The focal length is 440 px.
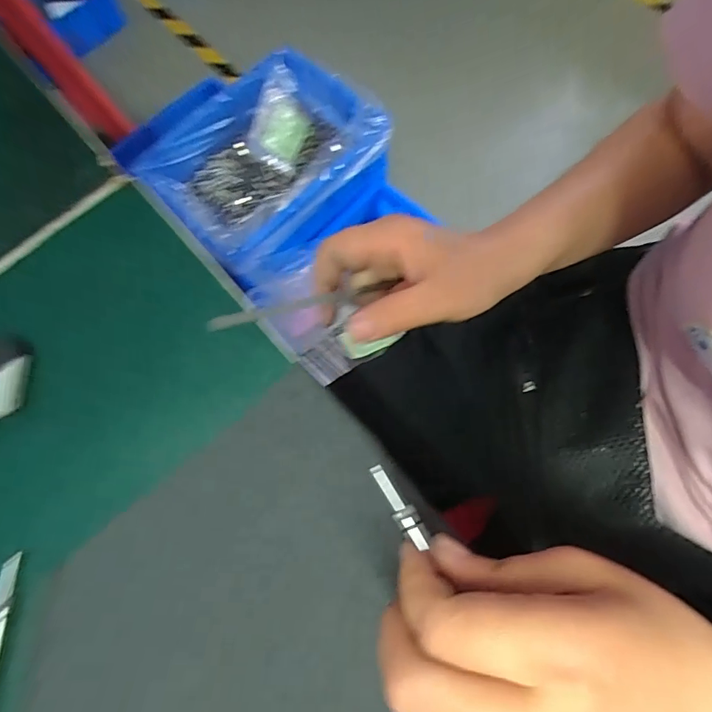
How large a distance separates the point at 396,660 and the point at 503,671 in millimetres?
31

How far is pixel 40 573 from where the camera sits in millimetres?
206

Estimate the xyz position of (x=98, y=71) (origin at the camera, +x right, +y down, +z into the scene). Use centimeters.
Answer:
(-71.1, -78.4, 122.4)

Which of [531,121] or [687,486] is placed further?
[531,121]

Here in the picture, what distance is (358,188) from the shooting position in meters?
0.834

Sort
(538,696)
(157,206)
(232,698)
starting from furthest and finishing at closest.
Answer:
(157,206), (232,698), (538,696)

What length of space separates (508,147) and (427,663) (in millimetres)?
1578

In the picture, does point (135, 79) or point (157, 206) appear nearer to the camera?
point (157, 206)

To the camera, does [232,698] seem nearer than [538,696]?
No

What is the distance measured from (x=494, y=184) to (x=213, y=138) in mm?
1041

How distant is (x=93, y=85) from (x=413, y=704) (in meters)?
1.238

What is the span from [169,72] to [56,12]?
260mm

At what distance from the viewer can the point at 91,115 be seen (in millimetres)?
1009

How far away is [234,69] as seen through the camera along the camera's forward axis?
46.71 inches

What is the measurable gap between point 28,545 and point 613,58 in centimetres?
182.3

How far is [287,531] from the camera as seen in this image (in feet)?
0.675

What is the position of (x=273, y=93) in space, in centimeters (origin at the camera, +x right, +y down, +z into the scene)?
(-15.4, -48.6, 82.3)

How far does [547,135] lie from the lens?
1487 mm

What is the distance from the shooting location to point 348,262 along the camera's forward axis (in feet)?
0.789

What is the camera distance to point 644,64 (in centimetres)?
140.6

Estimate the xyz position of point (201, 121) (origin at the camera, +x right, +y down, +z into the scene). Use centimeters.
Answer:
(-29.0, -44.1, 83.4)

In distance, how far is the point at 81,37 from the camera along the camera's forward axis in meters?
1.112

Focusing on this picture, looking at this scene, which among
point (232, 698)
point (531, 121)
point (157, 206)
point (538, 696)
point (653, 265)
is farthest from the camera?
point (531, 121)
